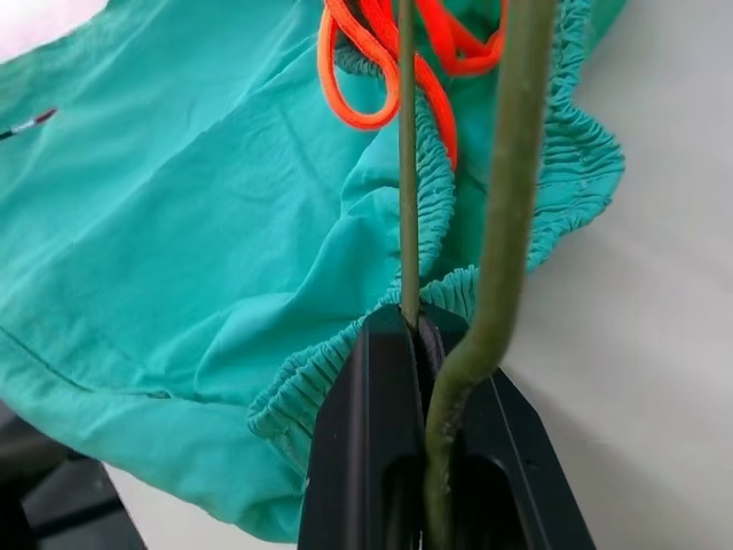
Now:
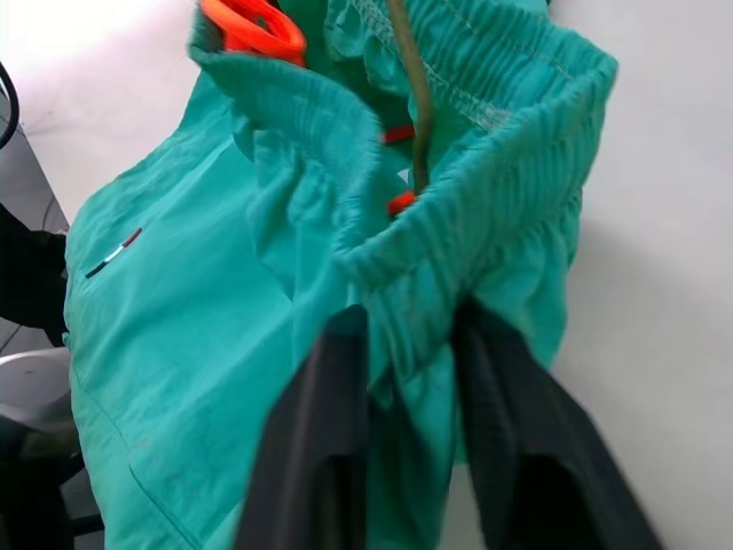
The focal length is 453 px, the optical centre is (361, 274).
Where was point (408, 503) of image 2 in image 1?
moved
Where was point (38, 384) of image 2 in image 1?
out of view
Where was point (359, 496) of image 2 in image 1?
on the gripper
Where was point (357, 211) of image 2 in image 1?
moved
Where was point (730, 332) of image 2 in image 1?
out of view
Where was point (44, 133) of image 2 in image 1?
out of view
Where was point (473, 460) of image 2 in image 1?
on the gripper
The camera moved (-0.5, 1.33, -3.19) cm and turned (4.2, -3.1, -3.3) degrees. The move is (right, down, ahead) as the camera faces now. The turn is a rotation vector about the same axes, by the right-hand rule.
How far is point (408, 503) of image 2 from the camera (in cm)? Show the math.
In image 1: it moved, so can't triangulate
Depth by eye ≈ 8.1 cm
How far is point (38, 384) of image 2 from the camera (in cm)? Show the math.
In image 1: out of view, so can't triangulate
Depth by eye ≈ 35.7 cm
